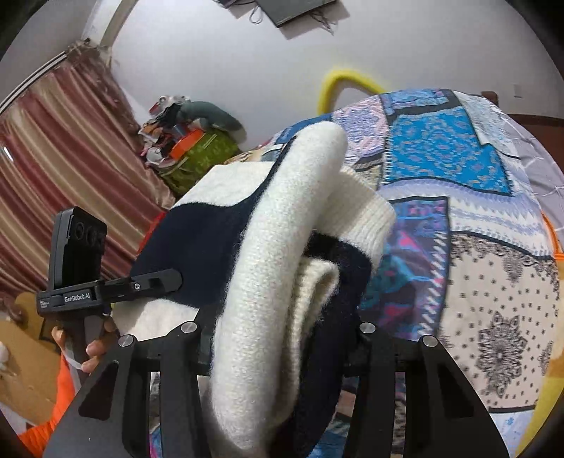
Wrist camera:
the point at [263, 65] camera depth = 1.107m
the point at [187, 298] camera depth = 0.138m
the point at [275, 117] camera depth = 1.437m
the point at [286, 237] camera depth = 0.069m
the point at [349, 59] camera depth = 0.913m
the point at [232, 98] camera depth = 1.387m
